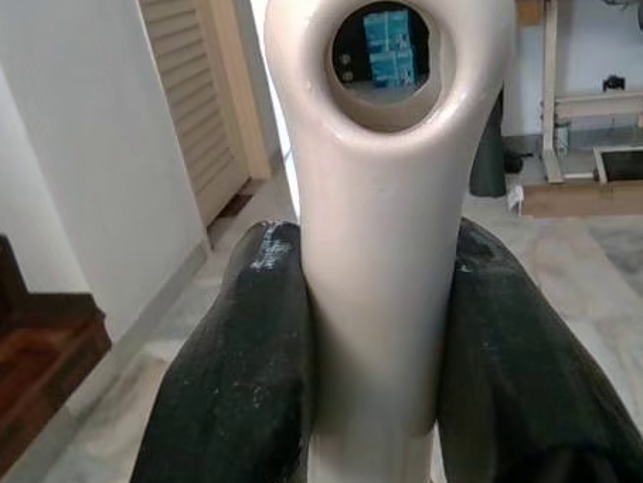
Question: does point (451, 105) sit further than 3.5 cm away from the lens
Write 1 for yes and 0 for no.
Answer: 1

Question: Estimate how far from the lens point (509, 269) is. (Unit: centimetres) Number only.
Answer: 7.8

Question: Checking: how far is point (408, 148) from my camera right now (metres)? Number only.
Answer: 0.062

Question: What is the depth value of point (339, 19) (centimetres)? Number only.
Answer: 6.1

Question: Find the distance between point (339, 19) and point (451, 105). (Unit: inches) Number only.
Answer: 0.6

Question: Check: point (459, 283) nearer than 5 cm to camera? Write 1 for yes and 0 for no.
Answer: 0

